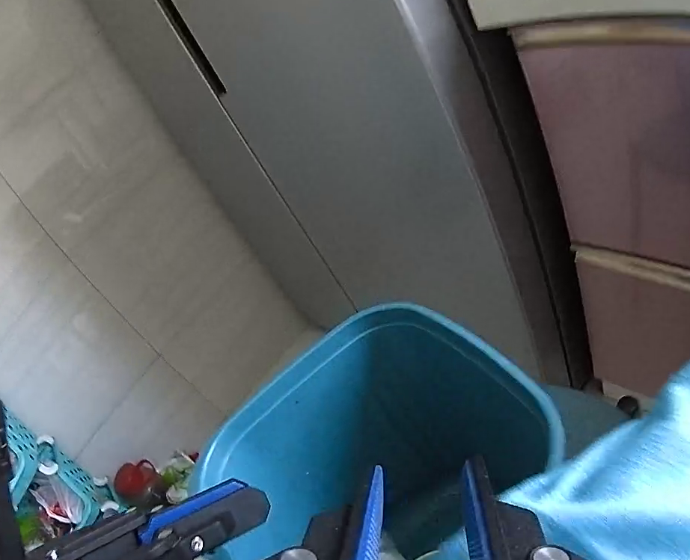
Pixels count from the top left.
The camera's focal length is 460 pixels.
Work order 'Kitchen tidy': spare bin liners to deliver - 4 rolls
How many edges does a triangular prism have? A triangular prism has nine edges.
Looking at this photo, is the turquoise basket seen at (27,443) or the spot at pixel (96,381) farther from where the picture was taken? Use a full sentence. When the turquoise basket seen at (27,443) and the spot at pixel (96,381) are compared by camera distance, the farther is the spot at pixel (96,381).
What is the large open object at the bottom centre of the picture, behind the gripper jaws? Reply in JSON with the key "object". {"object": "blue plastic bin"}
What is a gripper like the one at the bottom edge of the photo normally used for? It is used for grasping, holding and moving objects.
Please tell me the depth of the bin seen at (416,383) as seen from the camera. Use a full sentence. In this image, the depth of the bin seen at (416,383) is roughly 332 mm.
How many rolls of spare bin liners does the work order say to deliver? The work order says to deliver 4 rolls.
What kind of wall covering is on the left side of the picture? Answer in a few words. Pale grey or beige tiles
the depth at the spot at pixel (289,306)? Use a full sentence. Measured from the camera, the spot at pixel (289,306) is 1486 mm away.
